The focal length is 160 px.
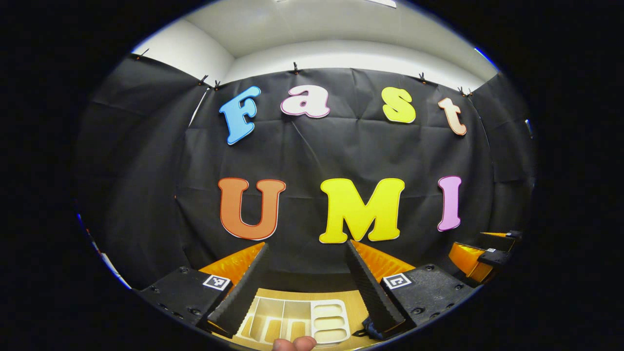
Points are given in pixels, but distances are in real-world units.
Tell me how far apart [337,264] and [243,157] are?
627 millimetres

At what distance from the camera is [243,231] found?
1.752 ft

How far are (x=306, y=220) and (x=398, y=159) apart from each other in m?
0.448

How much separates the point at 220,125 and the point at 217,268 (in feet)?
2.502

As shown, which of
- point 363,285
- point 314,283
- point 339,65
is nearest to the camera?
point 363,285

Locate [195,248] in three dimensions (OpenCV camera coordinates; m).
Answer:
(-0.565, 0.395, 0.517)

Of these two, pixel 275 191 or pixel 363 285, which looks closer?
pixel 363 285

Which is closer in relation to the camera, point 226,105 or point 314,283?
point 314,283

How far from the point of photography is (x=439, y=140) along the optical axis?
51.3 centimetres

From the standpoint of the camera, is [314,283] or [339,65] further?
[339,65]

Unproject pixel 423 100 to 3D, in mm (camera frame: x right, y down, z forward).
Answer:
(596, -461, 554)

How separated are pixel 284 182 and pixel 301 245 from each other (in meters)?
0.283

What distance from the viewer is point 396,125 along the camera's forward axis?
56.8cm

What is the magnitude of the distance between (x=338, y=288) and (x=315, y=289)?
105 millimetres

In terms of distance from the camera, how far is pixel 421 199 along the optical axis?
50.7cm

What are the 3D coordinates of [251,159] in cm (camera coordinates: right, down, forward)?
(-24.0, -8.0, 58.5)

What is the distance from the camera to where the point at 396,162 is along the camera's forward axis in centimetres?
54.7

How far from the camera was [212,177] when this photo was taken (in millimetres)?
574

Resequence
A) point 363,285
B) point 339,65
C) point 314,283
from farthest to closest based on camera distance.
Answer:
point 339,65 → point 314,283 → point 363,285

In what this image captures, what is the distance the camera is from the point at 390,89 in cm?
58.1

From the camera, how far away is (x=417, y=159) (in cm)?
53.5

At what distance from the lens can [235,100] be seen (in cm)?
64.6

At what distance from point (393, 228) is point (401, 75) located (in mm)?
924
